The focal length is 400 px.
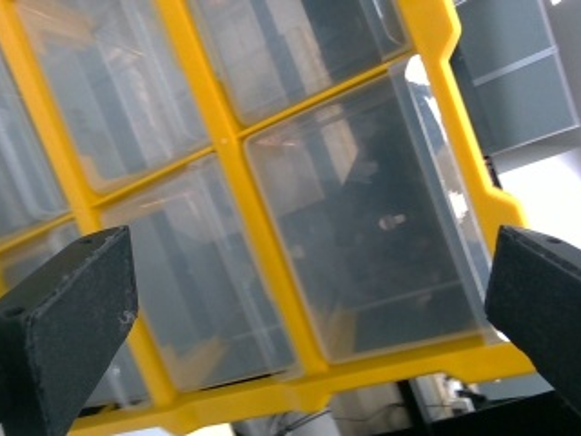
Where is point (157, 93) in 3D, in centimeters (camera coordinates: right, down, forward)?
(-6.6, -6.1, 19.1)

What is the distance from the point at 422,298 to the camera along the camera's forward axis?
0.568 feet

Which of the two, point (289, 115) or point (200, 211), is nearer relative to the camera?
point (289, 115)

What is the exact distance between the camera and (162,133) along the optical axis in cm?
19.5

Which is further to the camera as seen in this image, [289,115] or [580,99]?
[580,99]

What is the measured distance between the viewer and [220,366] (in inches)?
8.35

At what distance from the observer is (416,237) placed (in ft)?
0.56

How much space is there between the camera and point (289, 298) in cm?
18.8

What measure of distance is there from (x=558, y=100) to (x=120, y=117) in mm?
1984

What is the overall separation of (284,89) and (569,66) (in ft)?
6.83

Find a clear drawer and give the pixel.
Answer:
[364,218]

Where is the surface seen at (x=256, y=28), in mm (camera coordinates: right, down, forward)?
(-15, -85, 176)

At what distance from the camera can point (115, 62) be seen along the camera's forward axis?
0.20m

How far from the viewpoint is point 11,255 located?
0.777 ft

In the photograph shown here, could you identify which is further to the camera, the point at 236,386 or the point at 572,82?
the point at 572,82

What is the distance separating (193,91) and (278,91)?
41 mm

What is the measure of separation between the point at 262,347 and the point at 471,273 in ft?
0.34

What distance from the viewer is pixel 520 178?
1.89 meters
